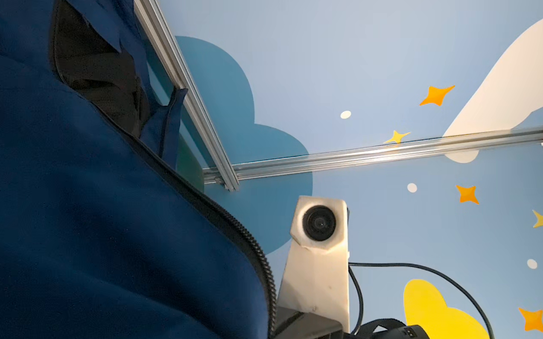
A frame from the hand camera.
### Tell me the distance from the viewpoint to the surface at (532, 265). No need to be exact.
About 0.65 m

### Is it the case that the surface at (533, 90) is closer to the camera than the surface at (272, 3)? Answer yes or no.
No

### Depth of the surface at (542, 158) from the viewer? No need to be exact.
About 0.75 m

